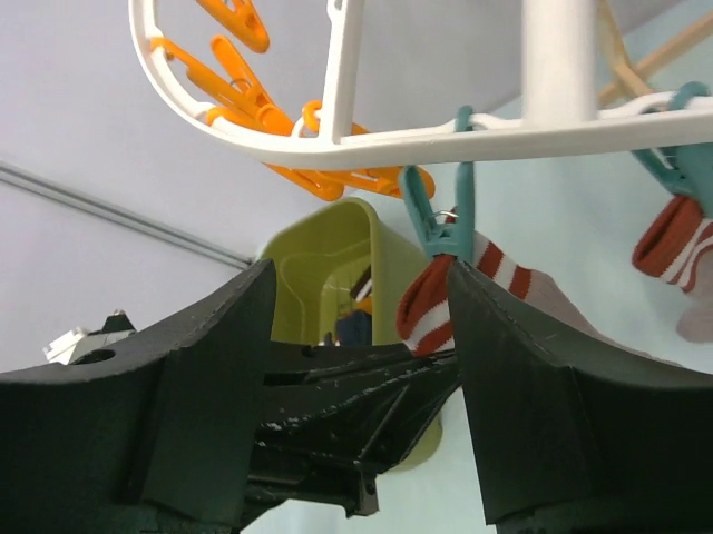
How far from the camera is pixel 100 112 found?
65.1 cm

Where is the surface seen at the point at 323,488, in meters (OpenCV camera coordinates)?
(-0.010, 0.100, 0.198)

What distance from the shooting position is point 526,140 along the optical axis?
0.15 metres

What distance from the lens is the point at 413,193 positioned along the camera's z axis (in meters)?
0.19

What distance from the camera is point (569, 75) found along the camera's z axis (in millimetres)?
148

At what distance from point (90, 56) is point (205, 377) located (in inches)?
25.38

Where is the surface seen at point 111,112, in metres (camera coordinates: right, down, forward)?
(-0.341, -0.223, 0.652)

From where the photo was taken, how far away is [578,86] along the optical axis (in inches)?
5.76

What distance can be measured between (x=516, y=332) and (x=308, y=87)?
23.54 inches

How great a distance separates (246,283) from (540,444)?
0.290 ft

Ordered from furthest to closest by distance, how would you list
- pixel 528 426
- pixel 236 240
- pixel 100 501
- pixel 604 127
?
pixel 236 240 > pixel 604 127 > pixel 528 426 > pixel 100 501

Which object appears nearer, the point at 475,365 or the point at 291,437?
the point at 475,365

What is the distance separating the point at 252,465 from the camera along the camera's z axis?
0.598 ft

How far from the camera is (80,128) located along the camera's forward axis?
26.49 inches

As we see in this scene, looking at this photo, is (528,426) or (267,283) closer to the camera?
(528,426)

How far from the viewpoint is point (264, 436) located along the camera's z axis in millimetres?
192

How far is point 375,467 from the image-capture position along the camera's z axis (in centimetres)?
20.3

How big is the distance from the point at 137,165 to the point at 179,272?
0.29 metres

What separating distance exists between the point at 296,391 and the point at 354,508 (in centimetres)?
6.3

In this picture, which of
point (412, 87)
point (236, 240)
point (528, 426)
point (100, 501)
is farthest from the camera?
point (236, 240)

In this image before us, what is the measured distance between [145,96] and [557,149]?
0.63 m

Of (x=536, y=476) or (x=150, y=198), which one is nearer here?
(x=536, y=476)

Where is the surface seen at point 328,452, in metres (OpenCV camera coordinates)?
(-0.008, 0.084, 0.198)
